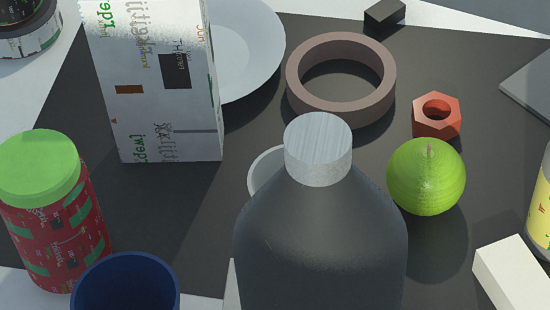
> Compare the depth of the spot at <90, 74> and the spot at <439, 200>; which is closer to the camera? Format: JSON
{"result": "spot at <439, 200>"}
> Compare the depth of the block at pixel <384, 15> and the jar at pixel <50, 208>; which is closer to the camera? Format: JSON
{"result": "jar"}
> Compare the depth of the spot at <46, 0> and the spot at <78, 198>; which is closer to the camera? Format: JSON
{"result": "spot at <78, 198>"}
